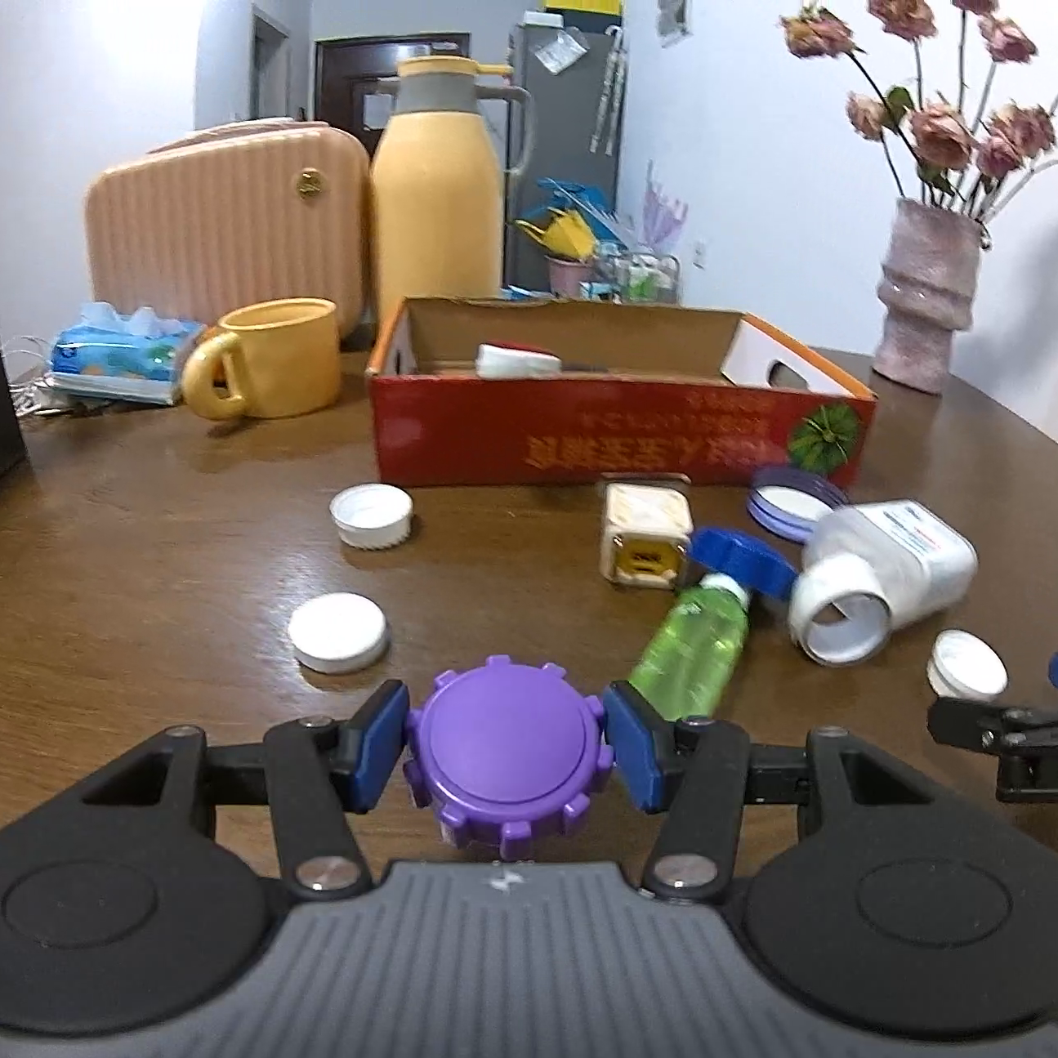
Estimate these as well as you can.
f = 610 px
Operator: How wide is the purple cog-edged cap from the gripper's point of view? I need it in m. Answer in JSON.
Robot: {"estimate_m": 0.04}
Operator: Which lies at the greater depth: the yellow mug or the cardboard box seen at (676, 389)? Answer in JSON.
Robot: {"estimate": "yellow mug"}
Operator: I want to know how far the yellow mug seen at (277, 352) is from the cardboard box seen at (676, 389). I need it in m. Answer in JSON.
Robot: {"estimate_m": 0.29}
